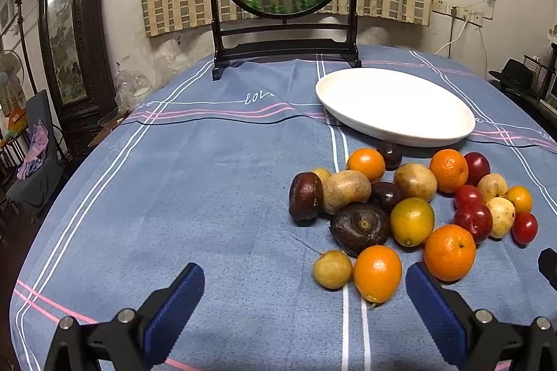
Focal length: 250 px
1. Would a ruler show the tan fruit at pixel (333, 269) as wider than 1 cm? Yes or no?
yes
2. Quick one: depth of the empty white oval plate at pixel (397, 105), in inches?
approximately 14.6 in
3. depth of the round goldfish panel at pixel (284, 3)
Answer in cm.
approximately 46.5 cm
